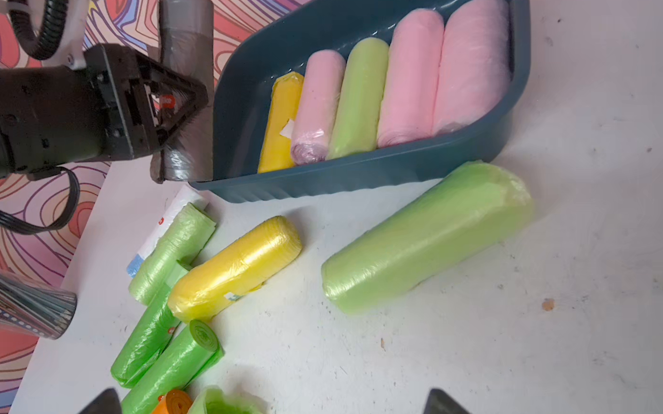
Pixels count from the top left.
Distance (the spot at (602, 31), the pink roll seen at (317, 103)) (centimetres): 23.8
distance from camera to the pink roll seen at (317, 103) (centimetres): 36.3
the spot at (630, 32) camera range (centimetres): 30.4
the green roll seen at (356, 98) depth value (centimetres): 34.3
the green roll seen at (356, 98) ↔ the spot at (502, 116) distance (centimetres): 14.5
